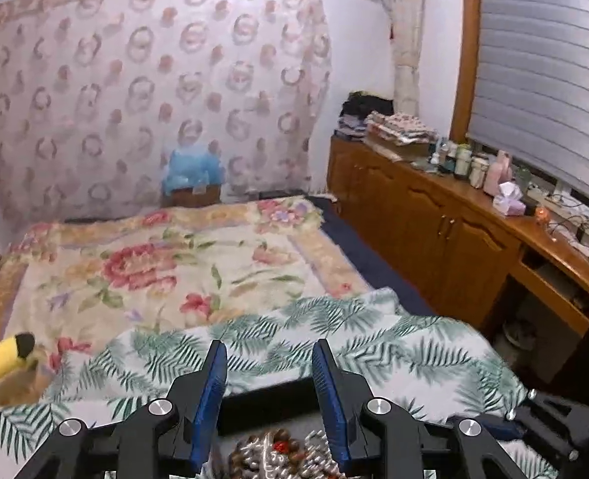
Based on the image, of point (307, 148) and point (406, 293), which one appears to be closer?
point (406, 293)

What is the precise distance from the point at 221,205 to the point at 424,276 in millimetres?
1083

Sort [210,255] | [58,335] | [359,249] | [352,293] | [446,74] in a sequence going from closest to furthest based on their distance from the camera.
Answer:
[58,335] < [352,293] < [210,255] < [359,249] < [446,74]

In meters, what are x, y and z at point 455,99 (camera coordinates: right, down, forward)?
(1.003, -0.885, 1.591)

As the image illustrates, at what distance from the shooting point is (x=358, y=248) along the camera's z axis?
1.20 m

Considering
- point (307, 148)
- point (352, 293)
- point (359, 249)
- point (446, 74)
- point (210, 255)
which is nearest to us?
point (352, 293)

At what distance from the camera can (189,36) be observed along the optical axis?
1483mm

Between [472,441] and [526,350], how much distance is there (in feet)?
5.40

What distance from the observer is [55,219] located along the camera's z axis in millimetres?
1578

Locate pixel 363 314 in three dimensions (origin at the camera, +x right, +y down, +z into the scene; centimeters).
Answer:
(14.2, 14.9, 60.2)

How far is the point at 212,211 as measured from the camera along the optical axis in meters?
1.31

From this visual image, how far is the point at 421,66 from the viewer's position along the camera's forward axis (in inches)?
68.98

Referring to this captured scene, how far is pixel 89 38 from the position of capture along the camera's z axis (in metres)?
1.21

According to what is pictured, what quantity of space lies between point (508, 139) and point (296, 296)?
1505 mm

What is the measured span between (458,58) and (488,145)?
0.57 metres

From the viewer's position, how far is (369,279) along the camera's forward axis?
3.359ft

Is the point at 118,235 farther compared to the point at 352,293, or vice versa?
the point at 118,235

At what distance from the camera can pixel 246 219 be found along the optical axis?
4.253 ft

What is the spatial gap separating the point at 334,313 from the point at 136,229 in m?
0.90

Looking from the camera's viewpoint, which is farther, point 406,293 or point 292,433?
point 406,293

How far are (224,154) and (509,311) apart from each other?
1895 millimetres

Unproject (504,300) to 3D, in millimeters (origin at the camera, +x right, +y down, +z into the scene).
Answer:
(956, 246, 1143)

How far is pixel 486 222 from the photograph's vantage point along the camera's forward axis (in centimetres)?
115.8
